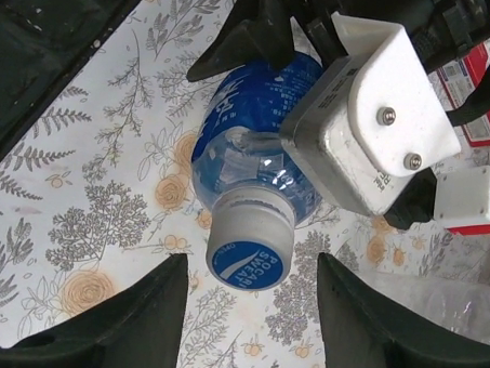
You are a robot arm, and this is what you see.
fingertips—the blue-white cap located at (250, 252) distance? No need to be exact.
Around 10 millimetres, I'd say.
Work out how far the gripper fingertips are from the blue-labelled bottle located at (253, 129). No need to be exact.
It's 52 millimetres.
